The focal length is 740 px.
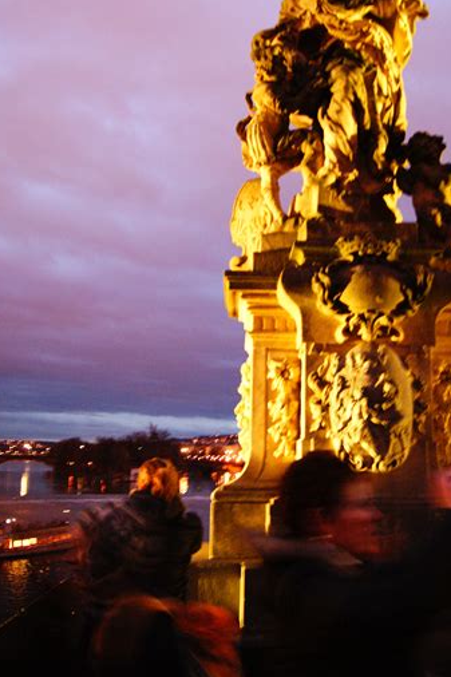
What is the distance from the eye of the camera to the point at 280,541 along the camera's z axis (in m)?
2.06

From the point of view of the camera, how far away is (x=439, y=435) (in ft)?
19.0

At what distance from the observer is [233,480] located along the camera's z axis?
572 cm

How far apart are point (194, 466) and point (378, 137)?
6.12 m

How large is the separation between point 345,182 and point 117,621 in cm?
499

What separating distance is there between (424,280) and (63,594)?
14.2 feet

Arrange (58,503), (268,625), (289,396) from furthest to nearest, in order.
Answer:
1. (58,503)
2. (289,396)
3. (268,625)

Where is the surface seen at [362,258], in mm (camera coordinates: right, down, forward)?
(1015, -592, 5412)

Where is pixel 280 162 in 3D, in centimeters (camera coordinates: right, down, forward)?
(51, -163, 672)

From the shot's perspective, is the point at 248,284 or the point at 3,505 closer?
the point at 248,284

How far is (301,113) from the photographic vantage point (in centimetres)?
671

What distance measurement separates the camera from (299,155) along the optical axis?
22.2 feet

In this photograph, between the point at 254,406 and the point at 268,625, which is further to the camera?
the point at 254,406

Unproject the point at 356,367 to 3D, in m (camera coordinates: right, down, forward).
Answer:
(0.93, 0.20, 5.22)

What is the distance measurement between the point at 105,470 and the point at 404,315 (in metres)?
25.1

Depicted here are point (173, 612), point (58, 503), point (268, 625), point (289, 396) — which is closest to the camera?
point (173, 612)

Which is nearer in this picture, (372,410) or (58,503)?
(372,410)

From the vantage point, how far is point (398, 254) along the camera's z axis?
548cm

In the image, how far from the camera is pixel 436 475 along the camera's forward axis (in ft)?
8.57

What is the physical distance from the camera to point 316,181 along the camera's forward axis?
631cm

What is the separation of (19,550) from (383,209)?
384 inches

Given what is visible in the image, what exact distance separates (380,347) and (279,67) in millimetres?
2884

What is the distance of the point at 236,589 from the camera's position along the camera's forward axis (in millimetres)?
5271
